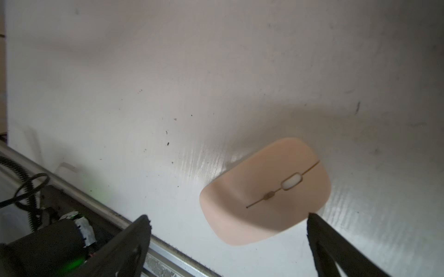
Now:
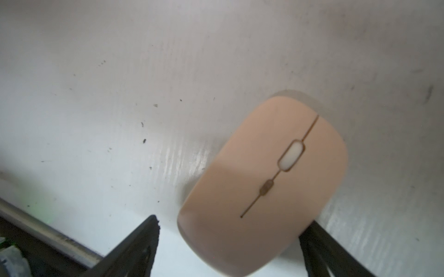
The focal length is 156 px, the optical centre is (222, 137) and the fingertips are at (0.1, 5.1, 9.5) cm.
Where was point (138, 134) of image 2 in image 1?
[164, 139]
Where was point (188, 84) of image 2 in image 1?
[197, 104]
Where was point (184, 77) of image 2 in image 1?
[194, 99]
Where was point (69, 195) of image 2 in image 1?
[118, 183]
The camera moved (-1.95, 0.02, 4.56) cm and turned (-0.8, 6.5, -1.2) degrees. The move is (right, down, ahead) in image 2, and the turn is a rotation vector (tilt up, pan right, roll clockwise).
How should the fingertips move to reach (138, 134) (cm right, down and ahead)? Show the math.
Same point in image 1: (164, 139)
Lens distortion: small
Without the rotation = (164, 139) rotated by (0.8, -6.5, 1.2) degrees = (143, 135)
Disparity in x = 143 - 138 = 5 px, too small to triangulate
Depth: about 12.4 cm
Right of the camera = (x - centre x) * depth / focal length = (138 - 222) * 12.4 / 156 = -6.7 cm
Down from the camera = (y - centre y) * depth / focal length = (134 - 137) * 12.4 / 156 = -0.2 cm
Offset = (right, down, depth) - fingertips = (-6.7, -0.2, 12.4) - (0.1, 5.1, 9.5) = (-6.8, -5.3, 2.9) cm
If I closed now, would that point be between the fingertips? no
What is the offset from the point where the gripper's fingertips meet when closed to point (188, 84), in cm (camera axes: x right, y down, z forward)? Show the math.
Same point in image 1: (197, 104)
Lens distortion: small
Without the rotation = (197, 104) rotated by (0.8, -6.5, 1.2) degrees = (179, 100)
Disparity in y = 100 - 84 = 16 px
Pixels from centre = 100 - 137 = -37 px
Depth = (focal length * move down - pixels from centre * move ahead) / disparity = (156 * 0.02 - (-37) * 4.56) / 16 = (3.12 - (-168.72)) / 16 = 171.84 / 16 = 10.7 cm
Right of the camera: about -2.3 cm
Down from the camera: about -3.4 cm
Offset = (right, down, depth) - fingertips = (-2.3, -3.4, 10.7) - (0.1, 5.1, 9.5) = (-2.4, -8.5, 1.2) cm
If I closed now, would that point be between the fingertips? no
